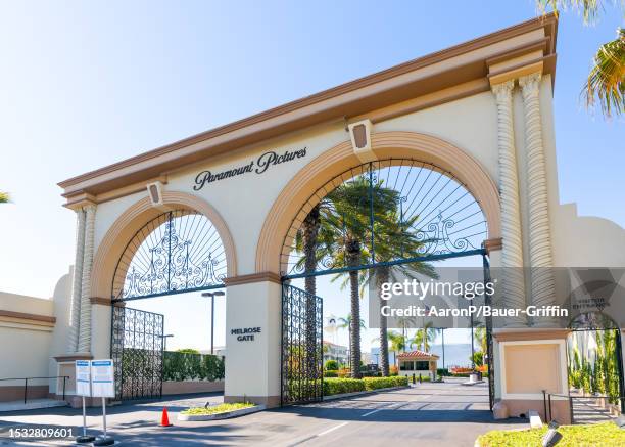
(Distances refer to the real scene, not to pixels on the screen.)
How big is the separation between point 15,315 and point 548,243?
19043 mm

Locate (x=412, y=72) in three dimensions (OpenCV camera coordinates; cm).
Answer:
(265, -403, 1546)

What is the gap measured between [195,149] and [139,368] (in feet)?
31.2

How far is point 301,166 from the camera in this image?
1758 centimetres

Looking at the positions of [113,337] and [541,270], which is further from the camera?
[113,337]

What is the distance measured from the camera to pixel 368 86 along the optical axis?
1617 cm

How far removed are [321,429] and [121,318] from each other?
1274 centimetres

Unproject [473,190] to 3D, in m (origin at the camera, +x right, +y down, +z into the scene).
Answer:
(4.01, -0.81, 14.45)

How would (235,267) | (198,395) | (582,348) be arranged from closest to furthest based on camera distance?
1. (235,267)
2. (582,348)
3. (198,395)

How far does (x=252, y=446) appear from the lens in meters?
10.6

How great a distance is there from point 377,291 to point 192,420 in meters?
19.7

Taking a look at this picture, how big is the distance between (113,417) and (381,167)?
10545 millimetres

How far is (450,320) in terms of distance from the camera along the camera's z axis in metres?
26.2

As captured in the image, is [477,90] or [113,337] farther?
[113,337]

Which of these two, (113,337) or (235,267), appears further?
(113,337)

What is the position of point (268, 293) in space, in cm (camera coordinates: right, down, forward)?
(-132, 206, 1719)

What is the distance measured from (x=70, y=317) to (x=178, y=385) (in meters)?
9.29

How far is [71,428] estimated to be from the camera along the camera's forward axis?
14.2 metres

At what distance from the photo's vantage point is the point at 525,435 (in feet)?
27.0

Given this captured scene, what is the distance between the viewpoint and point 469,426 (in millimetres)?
11992

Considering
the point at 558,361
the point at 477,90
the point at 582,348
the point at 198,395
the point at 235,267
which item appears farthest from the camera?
the point at 198,395

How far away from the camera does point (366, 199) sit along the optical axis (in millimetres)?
26094

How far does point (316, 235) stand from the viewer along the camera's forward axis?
83.3 ft
